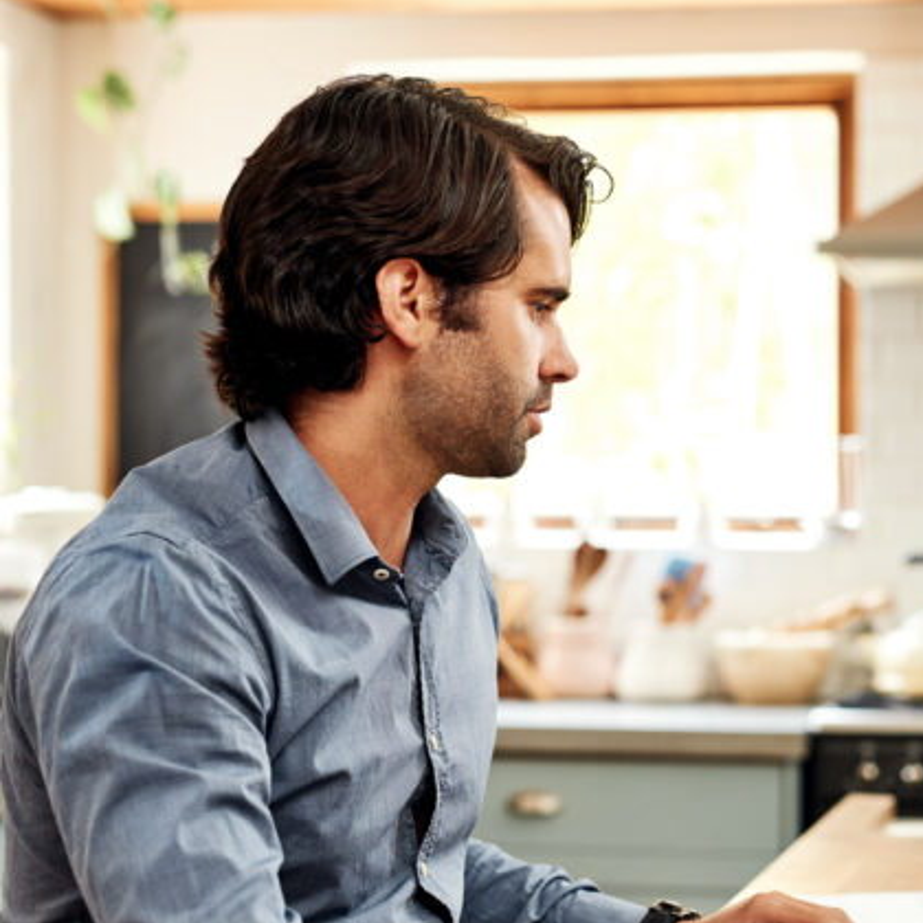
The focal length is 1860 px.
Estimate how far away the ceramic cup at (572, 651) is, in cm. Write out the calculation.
Endpoints: (577, 616), (577, 699)
Real size ≈ 19.3 cm
Size in the image = 699 - 616 = 83 px
Distance from the camera = focal length × real size / size in the image = 1860 × 19.3 / 83 = 432.5 cm
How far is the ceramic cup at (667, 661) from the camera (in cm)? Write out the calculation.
Endpoints: (616, 667), (708, 667)
Real size ≈ 21.4 cm
Size in the image = 708 - 616 = 92 px
Distance from the camera = focal length × real size / size in the image = 1860 × 21.4 / 92 = 432.7 cm
